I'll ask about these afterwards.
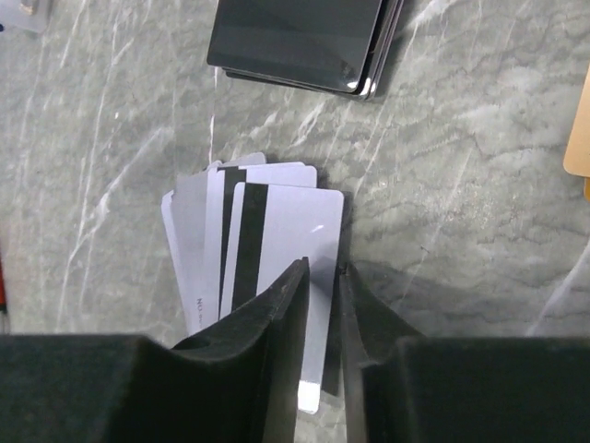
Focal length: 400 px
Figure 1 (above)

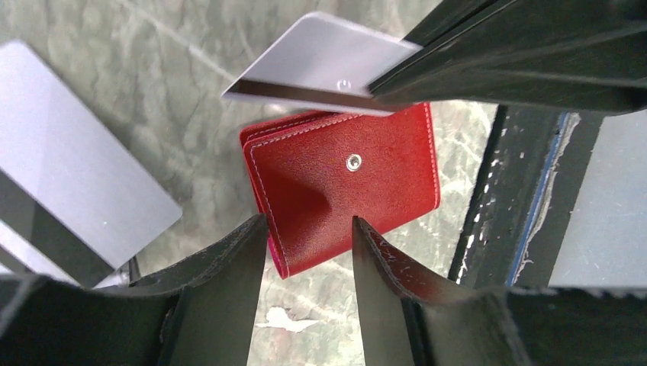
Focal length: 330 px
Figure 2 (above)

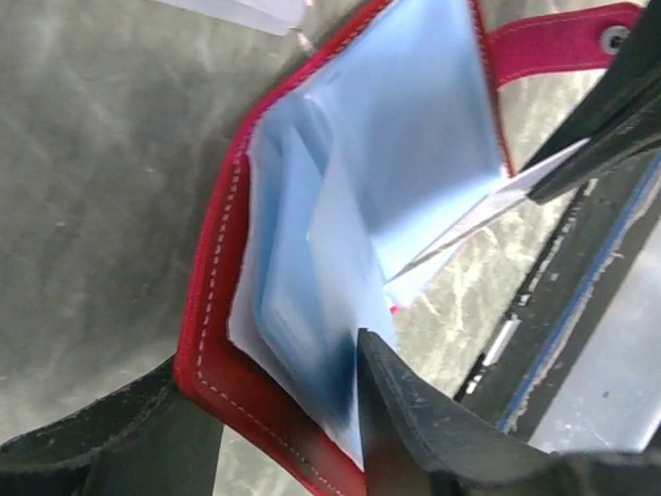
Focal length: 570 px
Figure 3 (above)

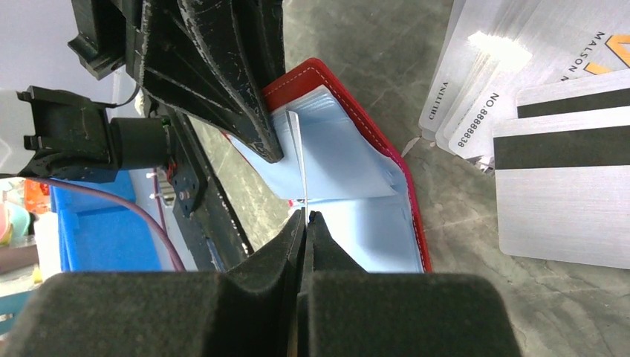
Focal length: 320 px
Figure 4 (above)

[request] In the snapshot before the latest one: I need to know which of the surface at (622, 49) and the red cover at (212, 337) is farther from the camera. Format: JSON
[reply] {"estimate": "surface at (622, 49)"}
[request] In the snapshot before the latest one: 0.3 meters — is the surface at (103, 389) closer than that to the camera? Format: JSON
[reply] {"estimate": true}
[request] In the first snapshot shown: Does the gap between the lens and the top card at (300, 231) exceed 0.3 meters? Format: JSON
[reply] {"estimate": false}
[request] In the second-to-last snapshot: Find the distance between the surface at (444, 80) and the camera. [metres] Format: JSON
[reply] {"estimate_m": 0.182}
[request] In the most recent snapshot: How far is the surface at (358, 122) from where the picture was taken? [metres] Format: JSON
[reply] {"estimate_m": 0.149}
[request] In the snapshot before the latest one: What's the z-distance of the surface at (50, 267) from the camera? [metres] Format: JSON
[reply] {"estimate_m": 0.125}
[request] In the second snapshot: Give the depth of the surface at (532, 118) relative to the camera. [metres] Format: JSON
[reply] {"estimate_m": 0.243}
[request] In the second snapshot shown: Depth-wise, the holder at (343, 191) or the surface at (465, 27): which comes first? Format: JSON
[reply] {"estimate": "surface at (465, 27)"}
